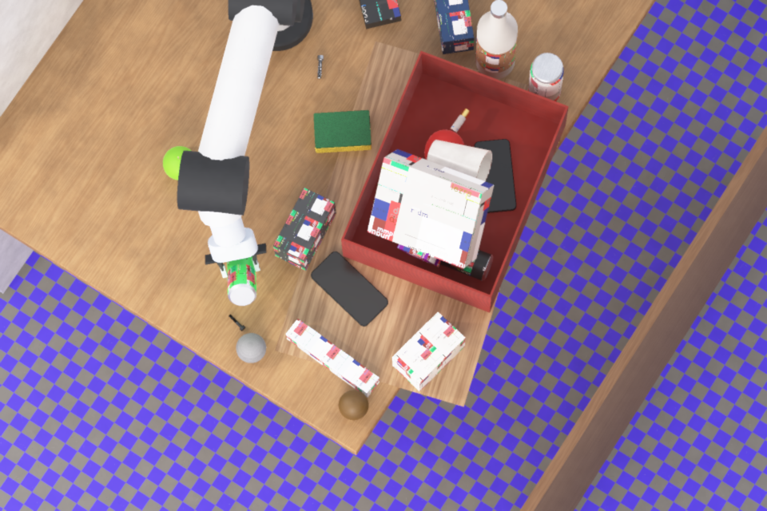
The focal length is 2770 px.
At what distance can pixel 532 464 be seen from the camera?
594.4 centimetres

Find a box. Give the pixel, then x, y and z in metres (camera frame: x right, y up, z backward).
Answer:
(430, 208), at (0.086, 0.086, -5.102)

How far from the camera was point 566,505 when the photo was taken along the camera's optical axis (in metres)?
5.520

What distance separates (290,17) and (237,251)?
44.1 centimetres

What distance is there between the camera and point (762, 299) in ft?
19.781

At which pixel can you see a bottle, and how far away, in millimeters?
(496, 41), 5163 millimeters

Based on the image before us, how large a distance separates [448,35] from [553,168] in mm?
877

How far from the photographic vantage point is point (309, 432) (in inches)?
235.04

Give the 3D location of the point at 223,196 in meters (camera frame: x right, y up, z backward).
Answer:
(-0.288, 0.107, -4.972)

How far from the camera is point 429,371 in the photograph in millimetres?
5132

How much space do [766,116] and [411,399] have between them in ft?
3.329

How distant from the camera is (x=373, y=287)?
5245mm

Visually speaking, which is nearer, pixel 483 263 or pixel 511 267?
pixel 483 263

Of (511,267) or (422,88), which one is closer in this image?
(422,88)

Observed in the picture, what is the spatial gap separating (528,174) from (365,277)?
0.372m

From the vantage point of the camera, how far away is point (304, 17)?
5.359 meters

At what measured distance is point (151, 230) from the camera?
5.291m

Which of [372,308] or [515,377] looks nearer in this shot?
[372,308]

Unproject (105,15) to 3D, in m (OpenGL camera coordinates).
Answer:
(-0.544, 0.469, -5.403)
